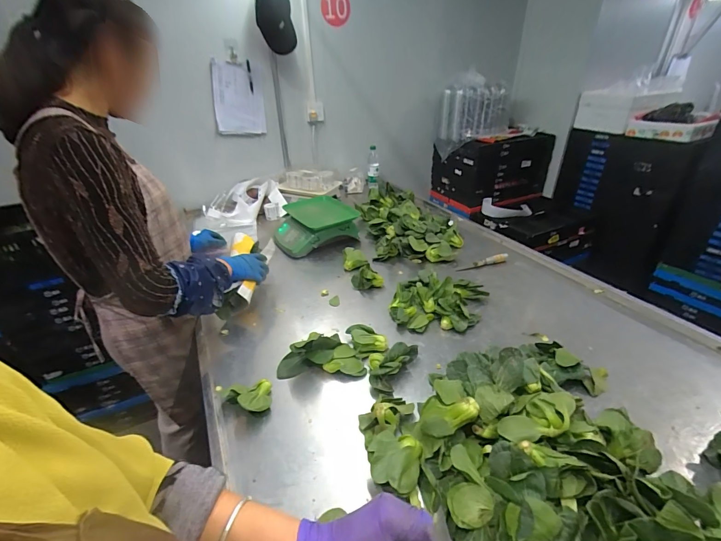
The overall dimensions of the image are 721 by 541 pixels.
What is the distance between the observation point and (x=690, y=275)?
163.7cm

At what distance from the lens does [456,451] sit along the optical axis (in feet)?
1.77

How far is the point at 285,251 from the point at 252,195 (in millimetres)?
508

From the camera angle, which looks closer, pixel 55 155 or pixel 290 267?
pixel 55 155

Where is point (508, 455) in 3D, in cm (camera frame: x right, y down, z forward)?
(20.9, 26.2, 48.6)

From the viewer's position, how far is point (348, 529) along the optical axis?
32.1cm

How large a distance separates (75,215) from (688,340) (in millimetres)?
1318

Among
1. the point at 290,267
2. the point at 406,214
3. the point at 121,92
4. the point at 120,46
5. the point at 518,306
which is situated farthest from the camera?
the point at 406,214

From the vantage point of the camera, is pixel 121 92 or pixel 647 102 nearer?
pixel 121 92

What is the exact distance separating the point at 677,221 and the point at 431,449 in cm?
185.3

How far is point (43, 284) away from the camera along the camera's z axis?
1177 mm

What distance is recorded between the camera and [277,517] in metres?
0.34

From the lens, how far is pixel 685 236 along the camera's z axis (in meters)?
1.64

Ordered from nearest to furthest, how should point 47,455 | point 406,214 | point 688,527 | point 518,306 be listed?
point 47,455 < point 688,527 < point 518,306 < point 406,214

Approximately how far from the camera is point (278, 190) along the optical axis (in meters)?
1.60

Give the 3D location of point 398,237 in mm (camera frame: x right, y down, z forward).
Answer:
(135, -117, 1221)

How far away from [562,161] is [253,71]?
1.80m

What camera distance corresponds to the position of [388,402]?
64.1 centimetres

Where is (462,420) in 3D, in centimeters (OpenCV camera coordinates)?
(17.1, 24.9, 57.4)

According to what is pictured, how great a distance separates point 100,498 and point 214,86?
150.1 centimetres

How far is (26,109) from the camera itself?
0.59 meters

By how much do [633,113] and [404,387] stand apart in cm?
195.9
